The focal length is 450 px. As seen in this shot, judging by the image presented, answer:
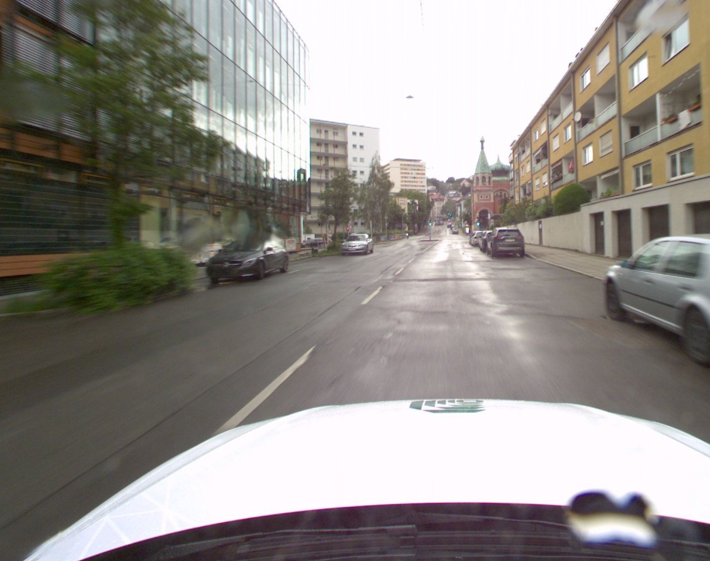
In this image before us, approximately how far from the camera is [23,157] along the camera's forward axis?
1405cm

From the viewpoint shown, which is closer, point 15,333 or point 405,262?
point 15,333

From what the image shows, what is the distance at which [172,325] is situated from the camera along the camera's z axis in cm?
916

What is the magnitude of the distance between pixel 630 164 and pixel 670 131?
4.71m

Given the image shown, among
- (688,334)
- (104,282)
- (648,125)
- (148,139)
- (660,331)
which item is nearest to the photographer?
(688,334)

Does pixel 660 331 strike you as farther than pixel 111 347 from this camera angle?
No

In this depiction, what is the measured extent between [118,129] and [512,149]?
6190 cm

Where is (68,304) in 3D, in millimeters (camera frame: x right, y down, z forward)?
(-6198, 423, 11664)

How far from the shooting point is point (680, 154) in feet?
62.0

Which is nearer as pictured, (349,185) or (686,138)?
(686,138)

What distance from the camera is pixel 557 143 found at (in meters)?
38.4

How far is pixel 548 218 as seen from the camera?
30.2 meters

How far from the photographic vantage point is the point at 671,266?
5.22 metres

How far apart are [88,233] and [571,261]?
1811 cm

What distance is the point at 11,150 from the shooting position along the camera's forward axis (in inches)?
536

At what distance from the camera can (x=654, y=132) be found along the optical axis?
19882 mm

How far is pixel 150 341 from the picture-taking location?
799 cm

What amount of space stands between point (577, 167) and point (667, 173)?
14541mm

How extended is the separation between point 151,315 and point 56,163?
25.3 feet

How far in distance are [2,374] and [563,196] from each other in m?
29.0

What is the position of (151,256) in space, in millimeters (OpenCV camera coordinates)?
(-4681, -634, 11927)

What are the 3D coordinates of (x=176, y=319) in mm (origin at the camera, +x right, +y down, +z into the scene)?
(-3320, 677, 9742)

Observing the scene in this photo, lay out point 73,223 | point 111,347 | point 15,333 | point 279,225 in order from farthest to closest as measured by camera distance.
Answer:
1. point 279,225
2. point 73,223
3. point 15,333
4. point 111,347
